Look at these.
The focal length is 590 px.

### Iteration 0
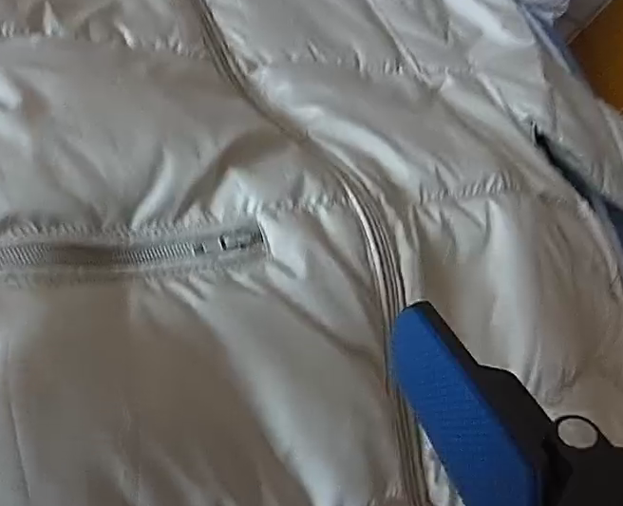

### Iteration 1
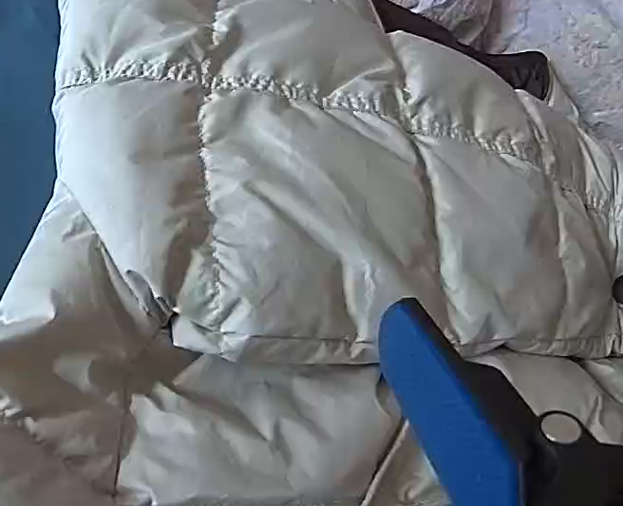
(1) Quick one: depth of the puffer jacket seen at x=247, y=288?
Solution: 19.2 centimetres
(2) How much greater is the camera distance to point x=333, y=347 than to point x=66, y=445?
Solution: 5.3 centimetres
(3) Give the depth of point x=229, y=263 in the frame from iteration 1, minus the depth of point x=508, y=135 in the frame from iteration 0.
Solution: -16.2 centimetres
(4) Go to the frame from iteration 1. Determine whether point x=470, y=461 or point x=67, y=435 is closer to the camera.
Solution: point x=470, y=461
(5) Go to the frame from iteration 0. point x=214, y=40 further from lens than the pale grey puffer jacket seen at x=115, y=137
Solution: yes
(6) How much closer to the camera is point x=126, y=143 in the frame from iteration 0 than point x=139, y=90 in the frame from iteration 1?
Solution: 4.4 centimetres
